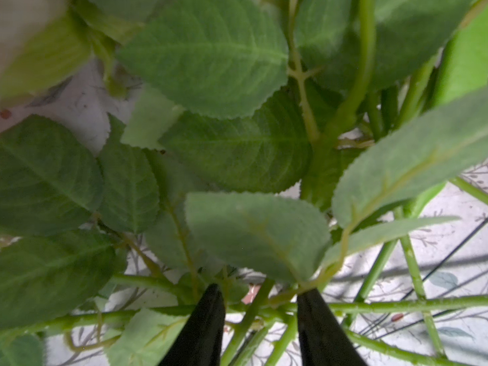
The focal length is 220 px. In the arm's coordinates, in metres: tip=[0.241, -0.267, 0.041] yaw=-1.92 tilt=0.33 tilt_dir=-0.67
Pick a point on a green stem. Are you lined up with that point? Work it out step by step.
Green stem: pixel (470, 189)
Where the gripper would land: (258, 294)
Offset right in the picture ≈ 0.120 m
Offset up in the picture ≈ 0.034 m
Picture right, in the arm's axes = (cos(yaw), sin(yaw)) = (cos(-1.92), sin(-1.92)) = (-0.342, -0.940)
Picture up, in the arm's axes = (-sin(yaw), cos(yaw)) = (0.940, -0.342)
Move = offset right * picture right + offset up * picture up = 0.120 * (-0.342, -0.940) + 0.034 * (0.940, -0.342) = (-0.009, -0.124) m
Goal = tip + move = (0.241, -0.267) + (-0.009, -0.124) = (0.232, -0.391) m
Distance to move = sqrt((-0.009)^2 + (-0.124)^2) = 0.124 m
Lined up (within 0.02 m)? 0.124 >= 0.02, so no
